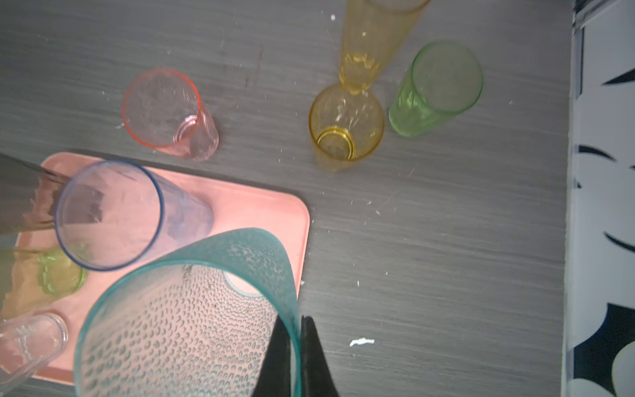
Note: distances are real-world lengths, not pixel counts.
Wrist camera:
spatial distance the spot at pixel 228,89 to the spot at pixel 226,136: 3 inches
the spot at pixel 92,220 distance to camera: 7 inches
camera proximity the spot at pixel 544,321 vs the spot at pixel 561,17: the spot at pixel 544,321
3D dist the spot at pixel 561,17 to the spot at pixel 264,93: 20 inches
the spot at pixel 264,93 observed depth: 13 inches
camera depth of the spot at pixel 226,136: 13 inches
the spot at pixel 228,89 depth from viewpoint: 13 inches
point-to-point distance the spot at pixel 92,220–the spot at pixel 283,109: 10 inches
